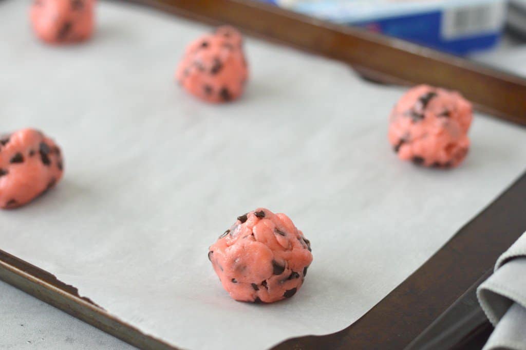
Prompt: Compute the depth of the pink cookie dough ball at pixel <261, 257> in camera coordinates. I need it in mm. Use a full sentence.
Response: The range from the camera to the pink cookie dough ball at pixel <261, 257> is 442 millimeters.

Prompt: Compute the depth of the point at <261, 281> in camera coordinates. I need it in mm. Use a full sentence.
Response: The range from the camera to the point at <261, 281> is 442 millimeters.

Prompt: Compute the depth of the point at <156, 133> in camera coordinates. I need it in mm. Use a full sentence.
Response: The range from the camera to the point at <156, 133> is 570 millimeters.

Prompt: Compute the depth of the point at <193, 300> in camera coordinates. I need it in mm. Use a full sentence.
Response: The range from the camera to the point at <193, 300> is 448 millimeters.

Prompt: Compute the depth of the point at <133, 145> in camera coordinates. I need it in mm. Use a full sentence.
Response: The range from the camera to the point at <133, 145> is 559 millimeters.

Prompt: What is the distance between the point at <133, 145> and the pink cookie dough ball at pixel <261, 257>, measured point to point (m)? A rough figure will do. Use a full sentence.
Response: The point at <133, 145> and the pink cookie dough ball at pixel <261, 257> sit about 0.14 meters from each other.

